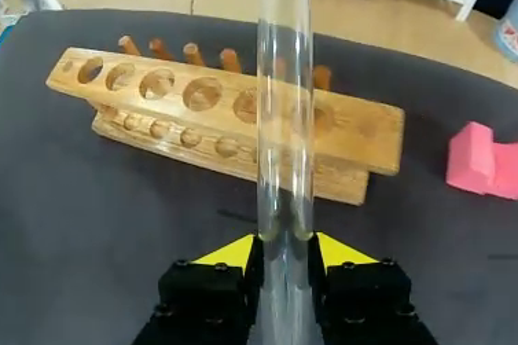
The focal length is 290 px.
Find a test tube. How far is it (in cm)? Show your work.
Position in the image: (282, 129)
Opposite edges: (257, 184), (312, 184)
Apparent size = 312 − 257 = 55 px
Real size ≈ 2.1 cm
Depth = focal length × real size / apparent size = 290 × 2.1 / 55 = 11.1 cm
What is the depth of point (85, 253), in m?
0.183
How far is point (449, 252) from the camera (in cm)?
19.1
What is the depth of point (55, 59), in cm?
26.9
